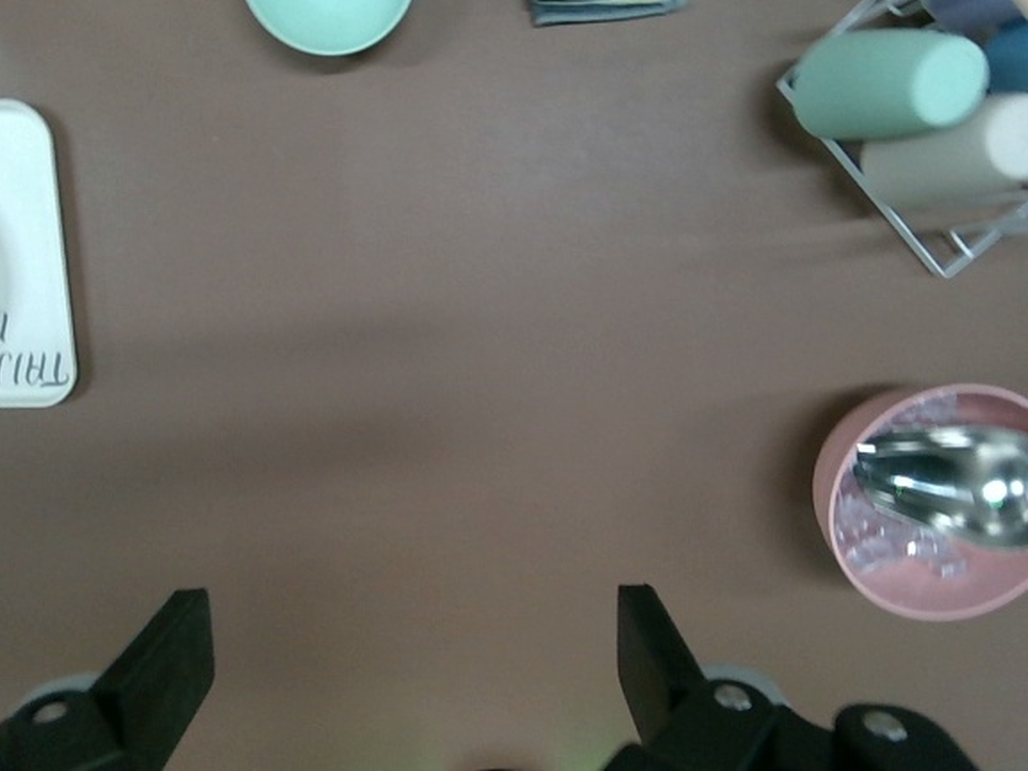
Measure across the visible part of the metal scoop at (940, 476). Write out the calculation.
Actual size ≈ 8.9 cm
Endpoints: (940, 428), (940, 529)
Size in pixels = 529 − 428 = 101 px
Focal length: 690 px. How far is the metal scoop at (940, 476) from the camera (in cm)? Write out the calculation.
Distance = focal length × actual size / size in pixels = 690 × 8.9 / 101 = 60.8 cm
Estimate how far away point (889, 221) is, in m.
0.595
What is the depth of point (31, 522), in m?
0.648
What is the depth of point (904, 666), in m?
0.670
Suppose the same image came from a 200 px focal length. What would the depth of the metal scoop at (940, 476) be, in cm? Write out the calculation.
Distance = focal length × actual size / size in pixels = 200 × 8.9 / 101 = 17.6 cm
